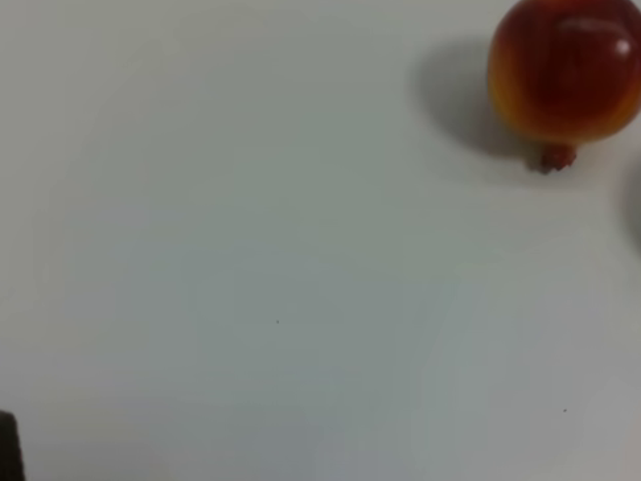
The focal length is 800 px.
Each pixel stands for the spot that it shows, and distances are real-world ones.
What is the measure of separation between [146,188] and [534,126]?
197 mm

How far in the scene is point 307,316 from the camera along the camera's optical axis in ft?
1.260

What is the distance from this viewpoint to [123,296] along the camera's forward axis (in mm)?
384

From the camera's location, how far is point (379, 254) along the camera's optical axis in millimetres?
402

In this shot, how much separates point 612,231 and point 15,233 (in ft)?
0.982

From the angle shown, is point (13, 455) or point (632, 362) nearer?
point (13, 455)

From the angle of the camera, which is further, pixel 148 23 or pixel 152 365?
pixel 148 23

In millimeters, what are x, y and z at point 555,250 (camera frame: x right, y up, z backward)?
(119, -5, -406)

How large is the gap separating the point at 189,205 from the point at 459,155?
0.146 m

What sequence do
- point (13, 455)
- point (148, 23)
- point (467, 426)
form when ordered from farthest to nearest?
point (148, 23)
point (467, 426)
point (13, 455)

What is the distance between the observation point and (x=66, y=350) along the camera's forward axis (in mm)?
370

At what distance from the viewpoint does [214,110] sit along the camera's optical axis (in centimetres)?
43.7

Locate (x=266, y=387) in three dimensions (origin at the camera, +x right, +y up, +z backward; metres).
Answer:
(-0.025, -0.068, -0.366)

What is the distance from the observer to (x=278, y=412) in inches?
14.16

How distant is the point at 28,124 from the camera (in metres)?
0.425

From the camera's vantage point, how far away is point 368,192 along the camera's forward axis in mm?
420

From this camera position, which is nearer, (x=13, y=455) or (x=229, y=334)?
(x=13, y=455)

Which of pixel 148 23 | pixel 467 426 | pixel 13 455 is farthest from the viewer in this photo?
pixel 148 23

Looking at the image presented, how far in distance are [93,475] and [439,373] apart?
0.160 meters

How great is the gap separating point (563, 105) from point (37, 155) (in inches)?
10.35

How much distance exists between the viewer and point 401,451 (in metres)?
0.351

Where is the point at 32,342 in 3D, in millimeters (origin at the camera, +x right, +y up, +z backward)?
(-132, -47, -371)

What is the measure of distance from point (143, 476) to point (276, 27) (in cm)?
26.2
